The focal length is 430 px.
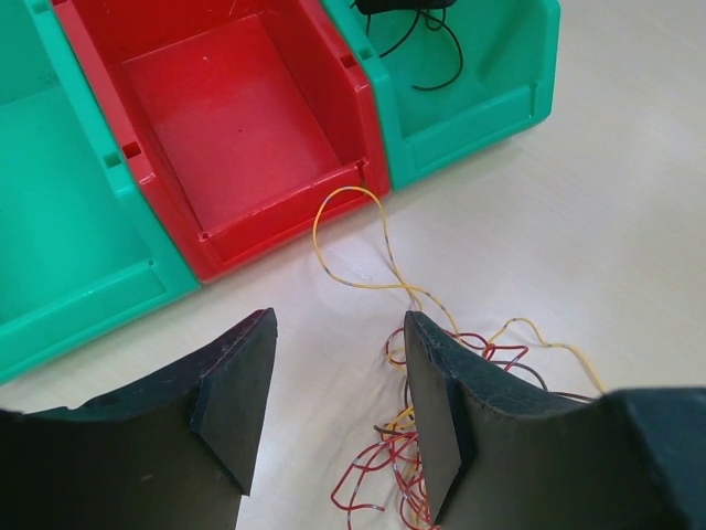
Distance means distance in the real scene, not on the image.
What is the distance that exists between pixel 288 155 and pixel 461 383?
23.0 cm

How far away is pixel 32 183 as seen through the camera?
10.26 inches

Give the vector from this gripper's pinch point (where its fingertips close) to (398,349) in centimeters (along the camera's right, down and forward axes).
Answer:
(3.2, 3.2, 11.4)

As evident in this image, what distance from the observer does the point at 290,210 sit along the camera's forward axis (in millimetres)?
235

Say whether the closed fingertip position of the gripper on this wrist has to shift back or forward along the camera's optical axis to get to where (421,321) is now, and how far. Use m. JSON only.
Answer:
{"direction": "back", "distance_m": 0.022}

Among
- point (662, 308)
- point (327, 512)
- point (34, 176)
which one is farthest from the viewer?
point (662, 308)

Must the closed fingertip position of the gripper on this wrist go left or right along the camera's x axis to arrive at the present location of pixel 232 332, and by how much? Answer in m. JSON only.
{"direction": "left", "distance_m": 0.028}

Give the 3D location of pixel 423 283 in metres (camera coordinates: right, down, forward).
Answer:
(0.042, 0.008, 0.275)

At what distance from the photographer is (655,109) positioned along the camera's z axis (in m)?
0.323

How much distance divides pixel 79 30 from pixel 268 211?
12.1cm

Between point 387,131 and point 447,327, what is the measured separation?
123mm

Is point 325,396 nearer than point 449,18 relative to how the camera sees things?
Yes

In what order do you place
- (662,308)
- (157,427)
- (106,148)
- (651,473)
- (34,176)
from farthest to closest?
(662,308) > (34,176) > (106,148) > (157,427) > (651,473)

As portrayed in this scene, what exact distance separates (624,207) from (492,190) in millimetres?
97

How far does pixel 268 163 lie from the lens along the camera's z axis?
0.915 ft

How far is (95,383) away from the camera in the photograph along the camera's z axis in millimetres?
242

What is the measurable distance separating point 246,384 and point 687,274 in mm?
318

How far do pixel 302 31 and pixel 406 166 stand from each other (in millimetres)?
93

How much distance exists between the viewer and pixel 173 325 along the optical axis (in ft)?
0.833

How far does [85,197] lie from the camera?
0.262m

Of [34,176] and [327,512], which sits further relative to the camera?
[34,176]

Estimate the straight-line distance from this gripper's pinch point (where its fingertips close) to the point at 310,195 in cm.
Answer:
10.6

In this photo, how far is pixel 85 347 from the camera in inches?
9.69

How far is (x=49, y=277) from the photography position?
249mm

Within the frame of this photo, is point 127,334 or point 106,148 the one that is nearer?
point 106,148

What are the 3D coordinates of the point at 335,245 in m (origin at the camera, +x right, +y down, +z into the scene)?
(-0.013, -0.016, 0.275)

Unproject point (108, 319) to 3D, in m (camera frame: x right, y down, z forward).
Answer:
(-0.127, 0.025, 0.220)
